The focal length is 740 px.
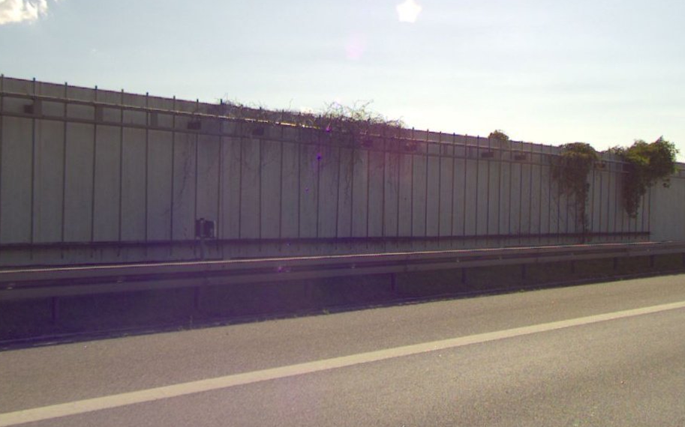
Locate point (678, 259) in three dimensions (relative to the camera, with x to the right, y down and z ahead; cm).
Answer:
(942, 124, 2167)

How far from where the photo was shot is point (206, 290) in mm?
11020

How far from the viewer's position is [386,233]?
49.3 feet

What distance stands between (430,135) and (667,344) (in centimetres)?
814

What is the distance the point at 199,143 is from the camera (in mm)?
12035

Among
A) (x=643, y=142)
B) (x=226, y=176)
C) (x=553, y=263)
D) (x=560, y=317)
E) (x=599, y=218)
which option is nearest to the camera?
(x=560, y=317)

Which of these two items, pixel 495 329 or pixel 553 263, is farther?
pixel 553 263

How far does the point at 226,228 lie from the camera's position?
40.5 feet

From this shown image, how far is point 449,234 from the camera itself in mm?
16511

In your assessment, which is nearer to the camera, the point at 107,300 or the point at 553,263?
the point at 107,300

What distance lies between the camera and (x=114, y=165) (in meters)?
10.9

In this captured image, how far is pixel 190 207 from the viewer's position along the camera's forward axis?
468 inches

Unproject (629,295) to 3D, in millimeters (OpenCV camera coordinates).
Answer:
(5059, 1406, 13608)

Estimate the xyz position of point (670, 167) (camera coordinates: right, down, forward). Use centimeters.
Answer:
(980, -133, 2307)

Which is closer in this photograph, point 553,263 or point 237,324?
point 237,324

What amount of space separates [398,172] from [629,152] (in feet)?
32.2

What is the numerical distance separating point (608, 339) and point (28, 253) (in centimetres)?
757

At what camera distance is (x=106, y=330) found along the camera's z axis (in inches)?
340

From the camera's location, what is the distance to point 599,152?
2098 cm

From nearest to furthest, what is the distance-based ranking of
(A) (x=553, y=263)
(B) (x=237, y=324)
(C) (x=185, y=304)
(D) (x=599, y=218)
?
(B) (x=237, y=324)
(C) (x=185, y=304)
(A) (x=553, y=263)
(D) (x=599, y=218)

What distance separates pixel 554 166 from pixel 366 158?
6622mm

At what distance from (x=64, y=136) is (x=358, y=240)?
610 cm

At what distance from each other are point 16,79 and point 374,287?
6457 millimetres
